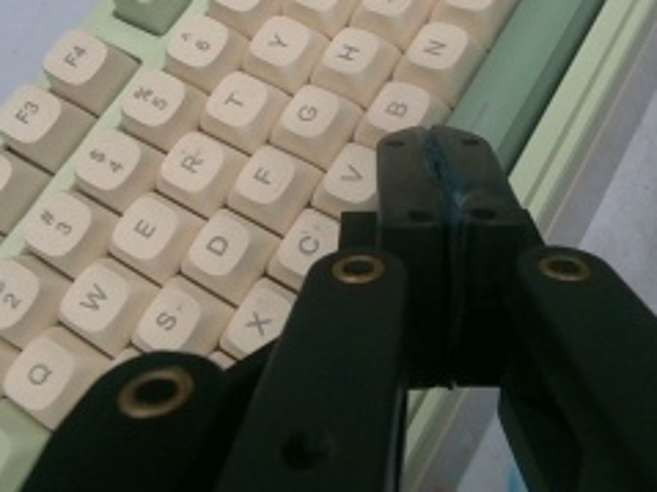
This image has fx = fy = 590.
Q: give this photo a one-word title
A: keyboard
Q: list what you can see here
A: keyboard, black gripper, light surface
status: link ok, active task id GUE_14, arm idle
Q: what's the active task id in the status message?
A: the active task id is GUE_14.
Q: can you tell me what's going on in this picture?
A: a black robot gripper with its jaws closed is held over a keyboard. the keyboard has cream keys with dark letters and a pale green case, and it sits at an angle on a light surface.
Q: The spot at (606, 78) to the long green space bar seen at (529, 45), how far? (in cm) No need to be exact.
A: 2 centimeters
